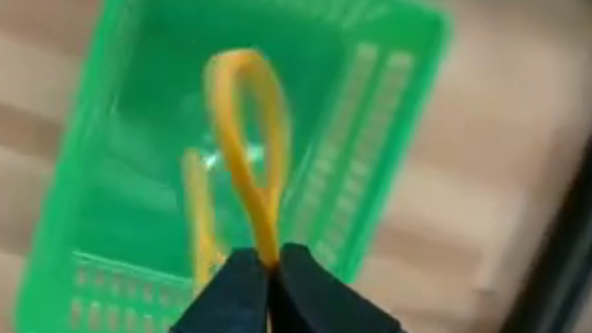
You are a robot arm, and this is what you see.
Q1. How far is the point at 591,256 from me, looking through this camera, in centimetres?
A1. I'd say 31.6 cm.

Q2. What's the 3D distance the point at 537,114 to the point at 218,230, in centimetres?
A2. Around 15.2 cm, point to point.

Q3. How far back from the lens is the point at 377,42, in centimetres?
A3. The camera is 25.6 cm from the point at 377,42.

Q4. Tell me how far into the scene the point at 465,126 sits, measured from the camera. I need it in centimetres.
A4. It's roughly 29.8 cm from the lens.

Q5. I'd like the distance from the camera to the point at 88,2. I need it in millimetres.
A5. Approximately 243 mm.

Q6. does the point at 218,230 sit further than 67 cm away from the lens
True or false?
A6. False.

